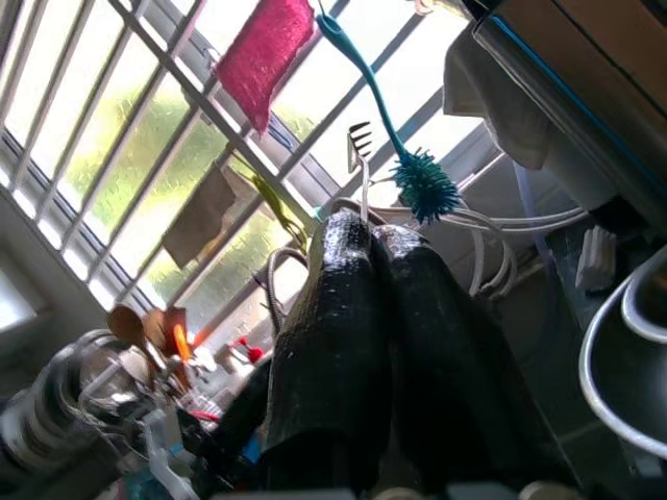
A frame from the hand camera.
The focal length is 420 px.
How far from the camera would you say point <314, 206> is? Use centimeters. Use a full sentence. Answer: The range from the camera to point <314, 206> is 78.2 cm.
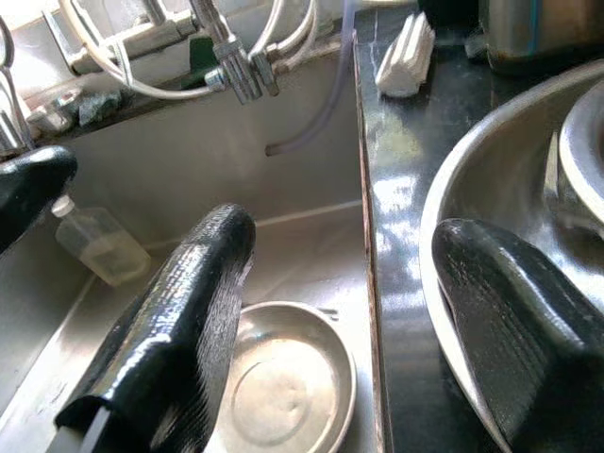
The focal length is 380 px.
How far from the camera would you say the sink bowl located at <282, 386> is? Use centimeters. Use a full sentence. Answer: The range from the camera to the sink bowl located at <282, 386> is 37.6 cm.
